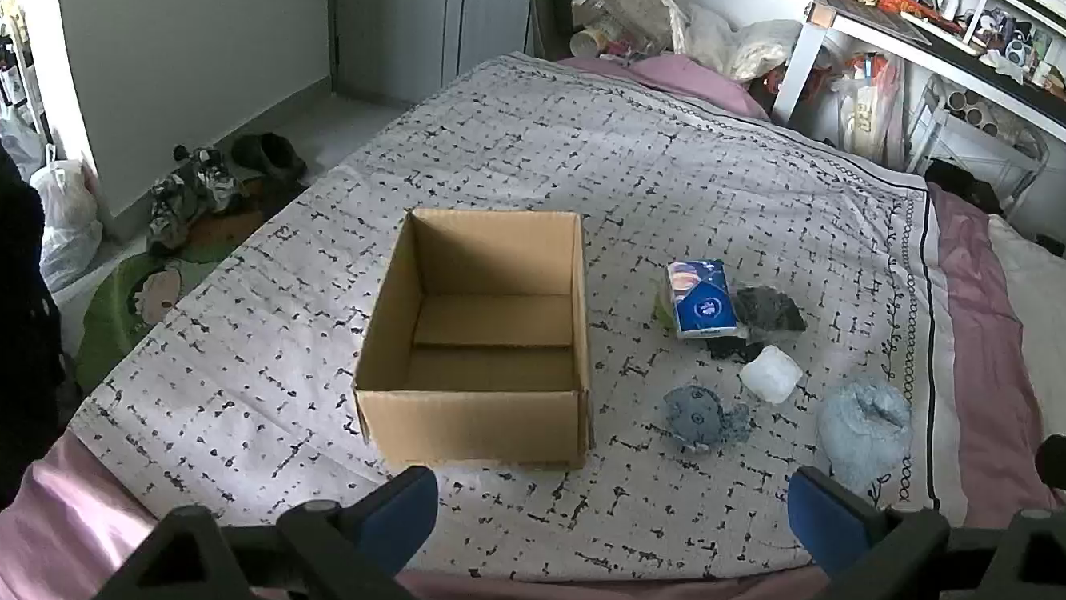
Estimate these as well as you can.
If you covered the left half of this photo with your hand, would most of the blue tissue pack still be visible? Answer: yes
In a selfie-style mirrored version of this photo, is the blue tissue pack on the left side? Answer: yes
